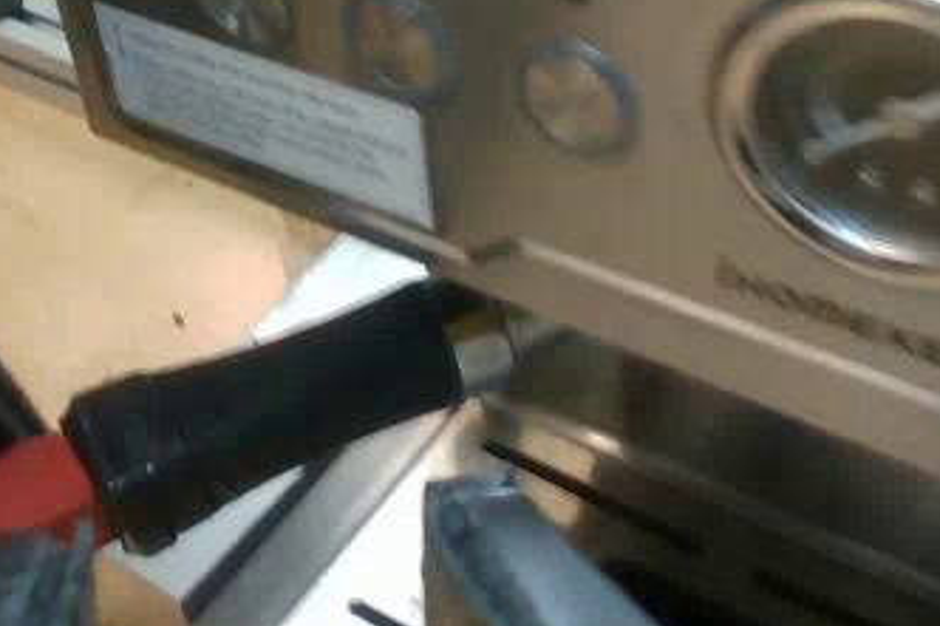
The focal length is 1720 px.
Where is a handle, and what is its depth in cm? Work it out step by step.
Location: (171, 443)
Edges: (98, 483), (458, 303)
Apparent size = √((458 - 98)² + (483 - 303)²) = 402 px
Physical size ≈ 8.0 cm
Distance from the camera = focal length × physical size / apparent size = 1720 × 8.0 / 402 = 34.2 cm
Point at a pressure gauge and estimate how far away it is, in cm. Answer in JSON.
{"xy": [901, 131], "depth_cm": 21.4}
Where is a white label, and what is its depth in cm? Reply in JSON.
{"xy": [346, 140], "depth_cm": 28.5}
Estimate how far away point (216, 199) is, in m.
0.668
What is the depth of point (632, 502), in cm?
45.9
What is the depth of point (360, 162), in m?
0.287
